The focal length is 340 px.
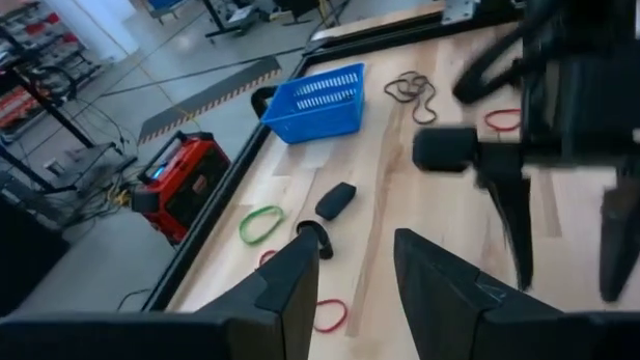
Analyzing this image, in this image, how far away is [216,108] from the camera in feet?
9.791

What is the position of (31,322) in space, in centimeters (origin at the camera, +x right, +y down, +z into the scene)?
(-3.0, 1.5, 3.6)

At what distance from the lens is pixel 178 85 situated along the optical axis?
149.01 inches

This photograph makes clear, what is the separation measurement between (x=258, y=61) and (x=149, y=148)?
1.342 meters

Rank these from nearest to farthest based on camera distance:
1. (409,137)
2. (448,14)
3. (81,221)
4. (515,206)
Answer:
(515,206), (409,137), (448,14), (81,221)

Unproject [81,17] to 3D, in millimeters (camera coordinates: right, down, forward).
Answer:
(-3414, -2331, 4856)

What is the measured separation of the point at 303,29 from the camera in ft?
11.756

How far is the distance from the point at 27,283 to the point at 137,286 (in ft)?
2.929

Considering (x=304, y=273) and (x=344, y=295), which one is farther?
(x=344, y=295)

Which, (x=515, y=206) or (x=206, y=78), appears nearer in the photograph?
(x=515, y=206)

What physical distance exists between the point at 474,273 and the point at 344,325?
10.02 inches

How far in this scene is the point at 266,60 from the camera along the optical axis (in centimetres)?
334.2

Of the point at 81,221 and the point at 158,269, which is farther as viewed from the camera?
the point at 81,221

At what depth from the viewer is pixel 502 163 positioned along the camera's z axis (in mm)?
198

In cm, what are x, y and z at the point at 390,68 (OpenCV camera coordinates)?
(12.5, -19.7, 59.5)

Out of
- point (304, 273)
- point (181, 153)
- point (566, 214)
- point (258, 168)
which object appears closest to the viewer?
point (304, 273)

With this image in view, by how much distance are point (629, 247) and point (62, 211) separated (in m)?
3.252

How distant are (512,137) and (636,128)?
0.803ft

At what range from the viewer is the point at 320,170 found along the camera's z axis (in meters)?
0.470

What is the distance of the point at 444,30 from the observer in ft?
1.971

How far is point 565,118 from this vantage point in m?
0.171

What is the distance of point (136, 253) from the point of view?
1.934m

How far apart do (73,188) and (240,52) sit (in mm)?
2174
